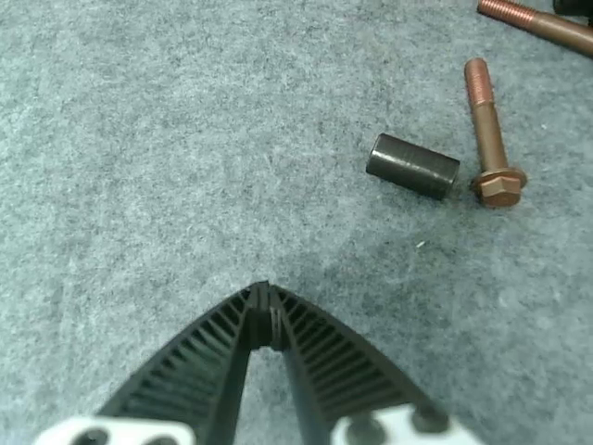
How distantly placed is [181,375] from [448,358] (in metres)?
0.105

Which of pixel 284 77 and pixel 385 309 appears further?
pixel 284 77

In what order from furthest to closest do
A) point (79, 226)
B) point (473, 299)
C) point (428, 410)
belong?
point (79, 226) > point (473, 299) > point (428, 410)

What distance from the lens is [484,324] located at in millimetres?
158

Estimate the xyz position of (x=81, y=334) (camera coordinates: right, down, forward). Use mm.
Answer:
(-85, 44, 166)

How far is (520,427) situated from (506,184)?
0.289 feet

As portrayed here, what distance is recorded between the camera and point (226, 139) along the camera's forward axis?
0.644ft

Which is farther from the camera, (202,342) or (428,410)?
(202,342)

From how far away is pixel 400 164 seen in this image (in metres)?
0.170

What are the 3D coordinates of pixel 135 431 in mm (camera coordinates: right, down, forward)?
(-27, 35, 71)

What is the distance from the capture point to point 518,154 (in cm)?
18.4

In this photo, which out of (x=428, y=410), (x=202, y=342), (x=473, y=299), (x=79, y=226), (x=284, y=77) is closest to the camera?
(x=428, y=410)

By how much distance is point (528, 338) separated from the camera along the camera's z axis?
155mm

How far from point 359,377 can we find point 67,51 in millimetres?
228

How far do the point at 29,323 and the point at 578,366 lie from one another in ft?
0.692

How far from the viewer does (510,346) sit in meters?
0.155

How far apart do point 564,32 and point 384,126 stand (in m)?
0.099

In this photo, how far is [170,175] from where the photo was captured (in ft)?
0.626

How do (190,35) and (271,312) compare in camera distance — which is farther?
(190,35)

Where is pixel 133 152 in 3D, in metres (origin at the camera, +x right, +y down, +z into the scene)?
(-0.076, -0.033, 0.197)

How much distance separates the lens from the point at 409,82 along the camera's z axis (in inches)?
7.95

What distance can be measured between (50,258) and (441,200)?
6.63 inches

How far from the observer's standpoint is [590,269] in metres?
0.163
